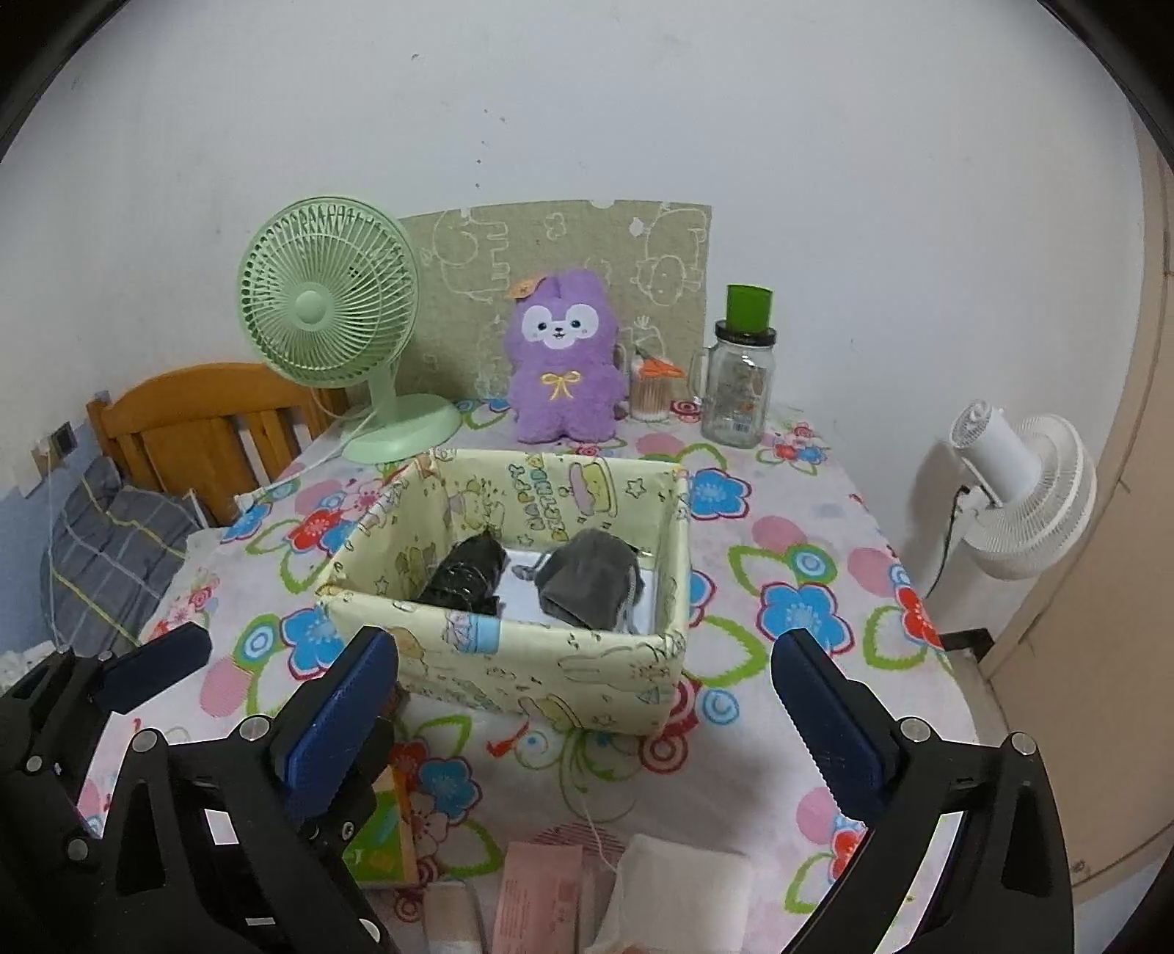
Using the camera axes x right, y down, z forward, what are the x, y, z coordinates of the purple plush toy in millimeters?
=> (-16, -127, 498)
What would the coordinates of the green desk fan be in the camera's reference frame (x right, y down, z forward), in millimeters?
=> (-245, -211, 346)
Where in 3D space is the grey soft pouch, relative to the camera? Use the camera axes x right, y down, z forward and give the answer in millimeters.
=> (3, 51, 278)
